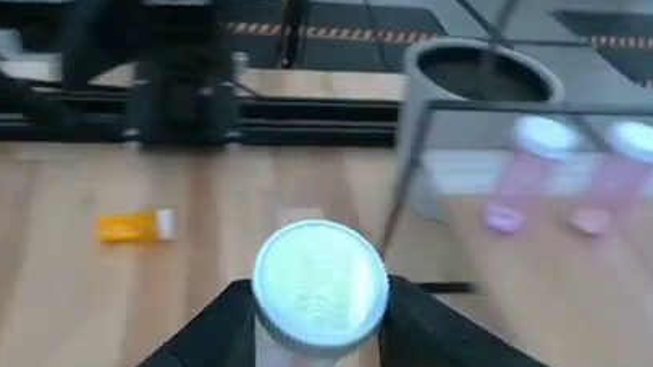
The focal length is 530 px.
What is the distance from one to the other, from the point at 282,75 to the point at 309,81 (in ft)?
0.126

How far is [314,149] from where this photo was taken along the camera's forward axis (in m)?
0.593

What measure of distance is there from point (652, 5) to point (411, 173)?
13.709 feet

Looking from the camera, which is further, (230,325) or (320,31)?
(320,31)

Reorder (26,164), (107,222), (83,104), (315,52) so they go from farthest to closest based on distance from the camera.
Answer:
(315,52), (83,104), (26,164), (107,222)

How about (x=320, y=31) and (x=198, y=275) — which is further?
(x=320, y=31)

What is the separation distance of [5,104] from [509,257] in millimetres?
519

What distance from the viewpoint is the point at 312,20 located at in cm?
301.9

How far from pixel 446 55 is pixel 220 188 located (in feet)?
0.828

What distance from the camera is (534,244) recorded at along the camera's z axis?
29.9 cm

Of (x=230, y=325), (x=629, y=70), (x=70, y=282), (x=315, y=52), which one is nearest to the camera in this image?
(x=230, y=325)

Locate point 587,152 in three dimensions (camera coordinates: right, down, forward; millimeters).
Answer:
(176, -20, 383)

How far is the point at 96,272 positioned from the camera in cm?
41.0

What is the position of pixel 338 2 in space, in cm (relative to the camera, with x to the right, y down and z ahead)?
(6.1, -109.6, 327.9)

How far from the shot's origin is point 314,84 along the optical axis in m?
0.705

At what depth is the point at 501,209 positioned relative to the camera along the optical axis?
296 mm

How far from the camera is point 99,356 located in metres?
0.353

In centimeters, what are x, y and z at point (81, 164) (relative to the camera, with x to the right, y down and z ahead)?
(-25.0, -2.0, 51.1)

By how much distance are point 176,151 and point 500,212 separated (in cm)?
36.2

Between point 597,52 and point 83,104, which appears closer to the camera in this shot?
point 83,104

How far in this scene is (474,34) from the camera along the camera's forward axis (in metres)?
3.114

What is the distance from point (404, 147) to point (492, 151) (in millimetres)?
150

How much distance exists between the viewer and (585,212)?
308mm
